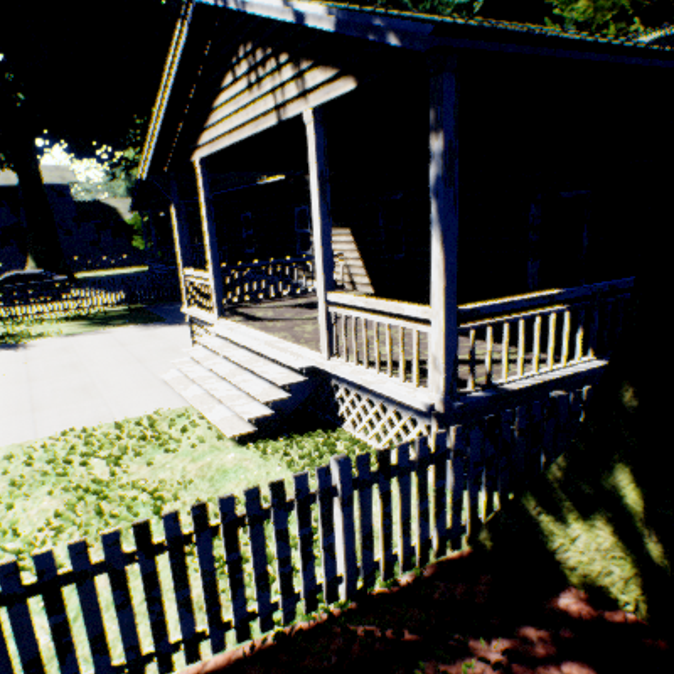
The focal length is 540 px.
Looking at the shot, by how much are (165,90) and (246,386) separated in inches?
252

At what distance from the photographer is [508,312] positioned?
11404 mm

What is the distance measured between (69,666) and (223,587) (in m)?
1.56

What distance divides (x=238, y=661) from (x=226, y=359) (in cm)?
714

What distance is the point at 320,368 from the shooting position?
7994 millimetres

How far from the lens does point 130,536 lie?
5.46 metres

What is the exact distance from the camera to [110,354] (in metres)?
14.2

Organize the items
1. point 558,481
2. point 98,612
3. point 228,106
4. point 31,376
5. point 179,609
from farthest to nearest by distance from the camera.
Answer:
point 31,376
point 228,106
point 558,481
point 179,609
point 98,612

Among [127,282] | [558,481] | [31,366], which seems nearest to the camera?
[558,481]

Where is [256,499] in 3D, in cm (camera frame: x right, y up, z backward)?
(-58, -117, -375)

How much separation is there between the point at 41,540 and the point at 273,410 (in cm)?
358

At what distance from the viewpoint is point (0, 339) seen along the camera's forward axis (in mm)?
17089

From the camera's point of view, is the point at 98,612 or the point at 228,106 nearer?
the point at 98,612

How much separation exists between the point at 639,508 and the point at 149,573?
11.5ft

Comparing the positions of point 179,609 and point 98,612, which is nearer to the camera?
point 98,612

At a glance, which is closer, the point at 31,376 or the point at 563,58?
the point at 563,58

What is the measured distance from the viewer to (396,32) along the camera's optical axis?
4932mm

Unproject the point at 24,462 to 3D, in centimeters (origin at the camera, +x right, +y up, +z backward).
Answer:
(-453, -183, -742)

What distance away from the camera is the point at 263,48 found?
8.23 meters

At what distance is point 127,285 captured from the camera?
900 inches

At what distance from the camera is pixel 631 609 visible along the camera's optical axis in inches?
163

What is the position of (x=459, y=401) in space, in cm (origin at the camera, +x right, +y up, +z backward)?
(132, -73, -596)

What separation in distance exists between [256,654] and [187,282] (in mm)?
11510
